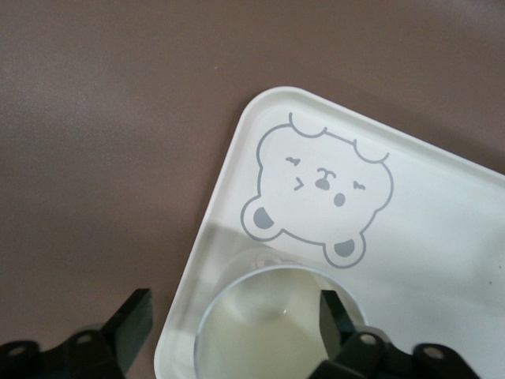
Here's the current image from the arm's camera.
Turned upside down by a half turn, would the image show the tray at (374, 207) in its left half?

Yes

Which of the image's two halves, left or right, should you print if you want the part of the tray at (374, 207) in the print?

Right

